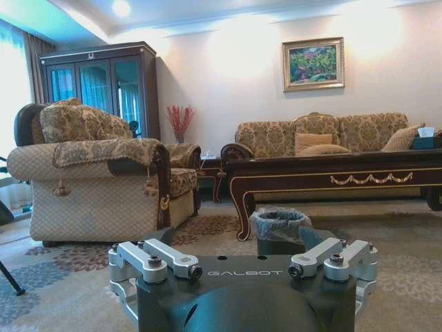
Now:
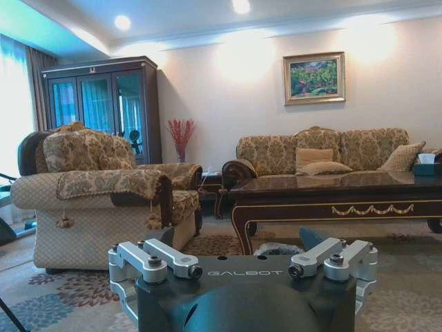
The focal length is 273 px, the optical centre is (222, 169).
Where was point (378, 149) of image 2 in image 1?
[377, 133]
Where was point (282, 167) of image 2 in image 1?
[281, 152]
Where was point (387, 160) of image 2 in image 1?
[387, 143]
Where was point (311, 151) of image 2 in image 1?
[310, 135]
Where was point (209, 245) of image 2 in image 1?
[207, 223]
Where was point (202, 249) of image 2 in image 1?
[200, 226]
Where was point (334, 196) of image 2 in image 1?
[333, 166]
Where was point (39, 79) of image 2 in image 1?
[37, 65]
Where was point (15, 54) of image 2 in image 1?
[13, 40]
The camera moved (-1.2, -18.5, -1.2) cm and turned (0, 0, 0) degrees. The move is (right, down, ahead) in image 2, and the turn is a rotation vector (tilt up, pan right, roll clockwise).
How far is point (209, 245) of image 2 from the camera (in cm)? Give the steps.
Same point in image 1: (207, 223)
Lens distortion: small
Without the rotation = (207, 223) rotated by (0, 0, 0) degrees = (207, 223)
Parallax in y = 223 - 245 = -22 px
Pixels from centre = 223 - 169 = 54 px
Depth = (focal length * move down - pixels from centre * move ahead) / parallax = (273 * (-18.5) - 54 * (-1.2)) / (-22) = (-5050.5 - (-64.8)) / (-22) = -4985.7 / (-22) = 226.6 cm
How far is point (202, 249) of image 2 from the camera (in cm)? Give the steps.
Same point in image 1: (200, 226)
Lens distortion: small
Without the rotation = (200, 226) rotated by (0, 0, 0) degrees = (200, 226)
Parallax in y = 226 - 249 = -23 px
Pixels from centre = 226 - 169 = 57 px
Depth = (focal length * move down - pixels from centre * move ahead) / parallax = (273 * (-18.5) - 57 * (-1.2)) / (-23) = (-5050.5 - (-68.4)) / (-23) = -4982.1 / (-23) = 216.6 cm
